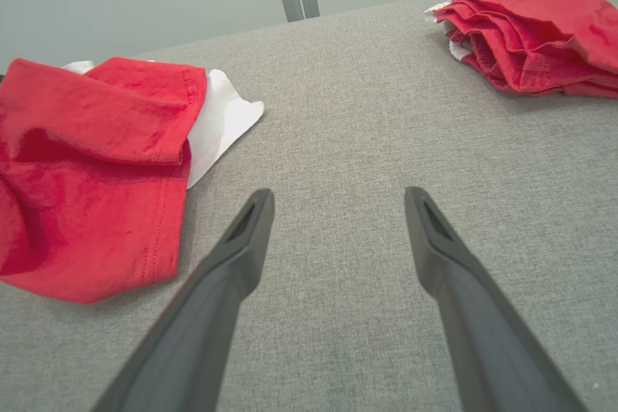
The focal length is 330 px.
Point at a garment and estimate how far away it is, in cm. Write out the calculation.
Pixel: (80, 166)
Edges: (33, 292), (69, 71)
Span in the image = sqrt((69 - 33)^2 + (292 - 71)^2) = 224 px
True span ≈ 13.9 cm
Distance from the camera = focal length * true span / span in the image = 330 * 13.9 / 224 = 20.5 cm
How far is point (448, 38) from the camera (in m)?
0.324
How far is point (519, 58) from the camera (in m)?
0.224
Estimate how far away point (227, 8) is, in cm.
71.7
